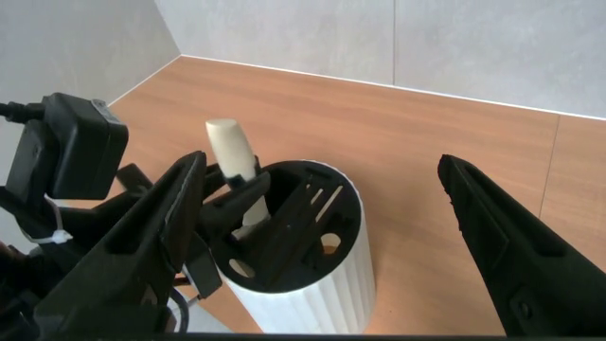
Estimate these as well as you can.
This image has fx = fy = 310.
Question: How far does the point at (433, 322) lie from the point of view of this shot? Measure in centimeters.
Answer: 38.5 centimetres.

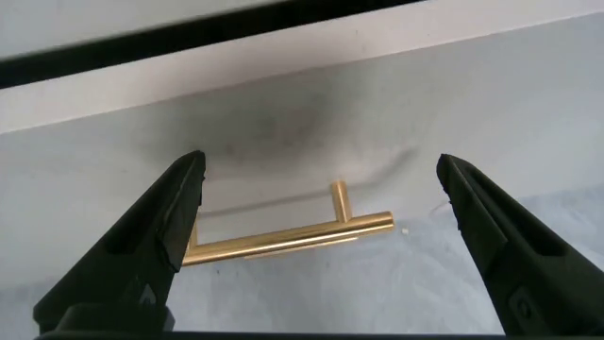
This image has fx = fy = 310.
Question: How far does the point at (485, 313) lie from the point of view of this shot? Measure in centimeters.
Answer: 55.8 centimetres.

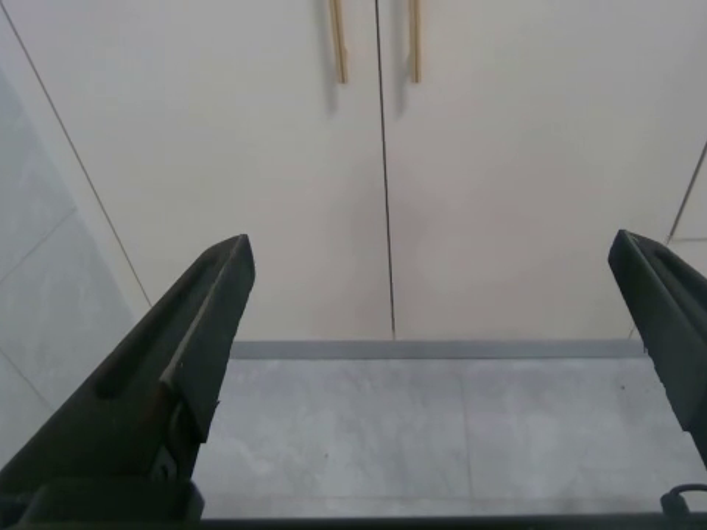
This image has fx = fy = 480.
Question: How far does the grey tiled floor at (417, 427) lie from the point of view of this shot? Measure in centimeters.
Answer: 86.7 centimetres.

